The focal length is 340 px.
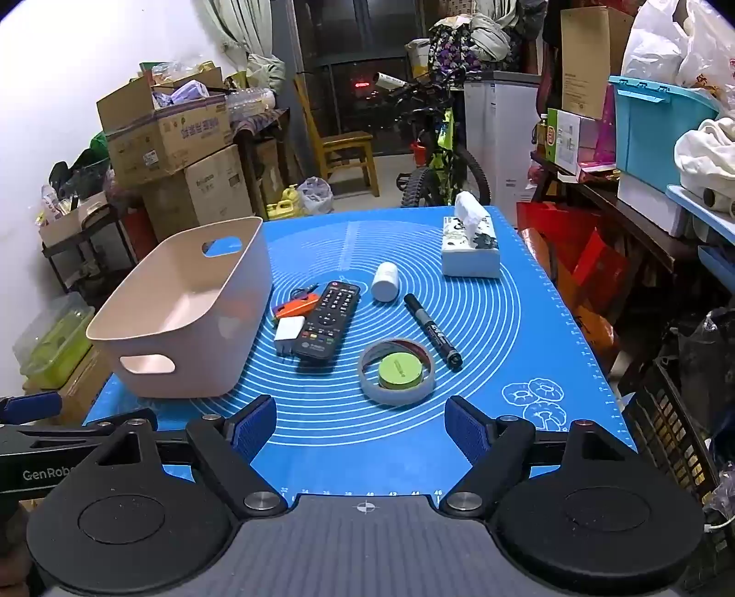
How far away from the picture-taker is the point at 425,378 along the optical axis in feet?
1.194

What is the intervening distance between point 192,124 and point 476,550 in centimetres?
132.8

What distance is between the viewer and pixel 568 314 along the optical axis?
42.3 centimetres

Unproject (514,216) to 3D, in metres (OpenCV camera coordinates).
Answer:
(0.778, -0.553, 1.592)

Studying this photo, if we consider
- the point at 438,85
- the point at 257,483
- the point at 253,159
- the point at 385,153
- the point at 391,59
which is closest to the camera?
the point at 257,483

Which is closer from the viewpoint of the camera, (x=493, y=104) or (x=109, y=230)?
(x=109, y=230)

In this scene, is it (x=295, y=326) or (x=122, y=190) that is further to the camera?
(x=122, y=190)

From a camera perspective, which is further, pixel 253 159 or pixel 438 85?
pixel 253 159

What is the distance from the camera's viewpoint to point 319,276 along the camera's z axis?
0.578 metres

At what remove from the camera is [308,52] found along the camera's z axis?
84.99 inches

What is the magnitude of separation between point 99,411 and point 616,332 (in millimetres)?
1172

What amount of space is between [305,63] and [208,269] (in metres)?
2.429

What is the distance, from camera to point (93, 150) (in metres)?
0.969

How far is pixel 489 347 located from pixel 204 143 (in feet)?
3.975

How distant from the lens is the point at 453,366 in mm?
377

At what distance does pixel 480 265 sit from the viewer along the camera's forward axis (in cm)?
50.1

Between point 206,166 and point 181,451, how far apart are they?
4.251 ft

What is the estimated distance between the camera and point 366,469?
29.7 centimetres

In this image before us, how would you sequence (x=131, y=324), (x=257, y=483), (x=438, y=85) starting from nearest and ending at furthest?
(x=257, y=483), (x=131, y=324), (x=438, y=85)

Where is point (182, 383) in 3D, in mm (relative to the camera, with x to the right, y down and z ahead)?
(-210, 68, 355)

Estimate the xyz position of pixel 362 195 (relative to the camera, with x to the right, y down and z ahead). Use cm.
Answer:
(-0.9, -90.6, 231.3)

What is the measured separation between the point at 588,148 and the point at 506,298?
84.4 cm

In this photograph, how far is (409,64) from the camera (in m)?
2.473
